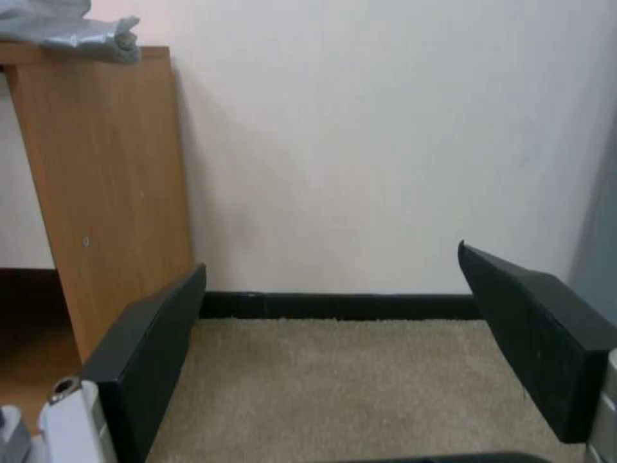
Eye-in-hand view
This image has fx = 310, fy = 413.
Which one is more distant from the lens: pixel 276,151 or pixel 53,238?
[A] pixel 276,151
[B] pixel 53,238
[A]

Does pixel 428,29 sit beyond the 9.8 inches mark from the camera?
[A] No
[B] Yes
[B]

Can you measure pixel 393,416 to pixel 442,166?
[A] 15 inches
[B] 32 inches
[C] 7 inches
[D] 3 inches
[A]

